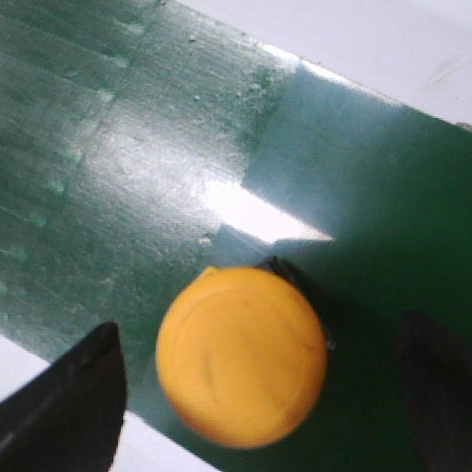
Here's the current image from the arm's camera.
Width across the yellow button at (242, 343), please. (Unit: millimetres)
42 mm
